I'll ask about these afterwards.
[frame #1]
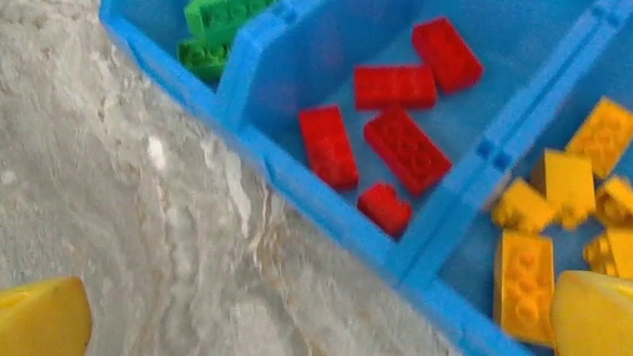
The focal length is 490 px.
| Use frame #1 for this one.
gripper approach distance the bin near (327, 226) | 182 millimeters |
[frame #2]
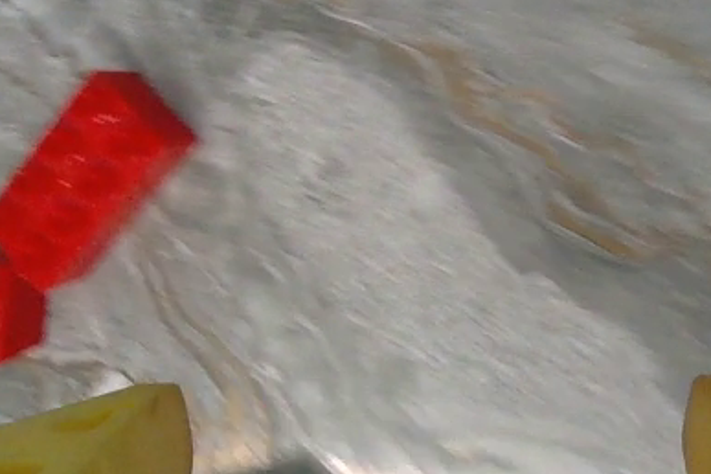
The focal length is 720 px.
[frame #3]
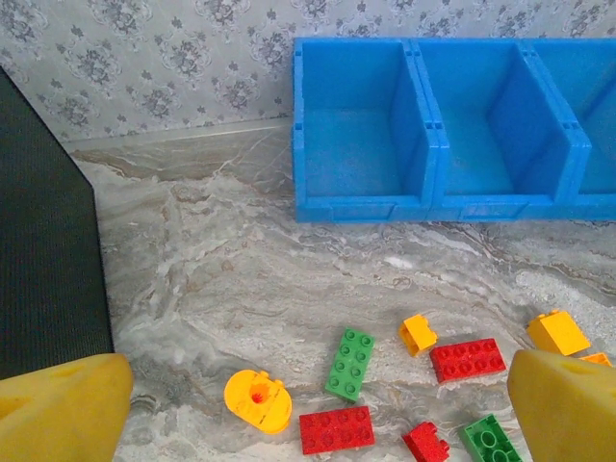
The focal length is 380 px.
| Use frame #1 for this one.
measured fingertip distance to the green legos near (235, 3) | 360 millimeters |
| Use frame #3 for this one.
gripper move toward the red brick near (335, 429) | right 17 millimeters, down 231 millimeters, forward 156 millimeters |
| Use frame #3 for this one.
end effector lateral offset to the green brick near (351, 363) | right 34 millimeters |
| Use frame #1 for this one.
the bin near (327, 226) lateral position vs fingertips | right 7 millimeters |
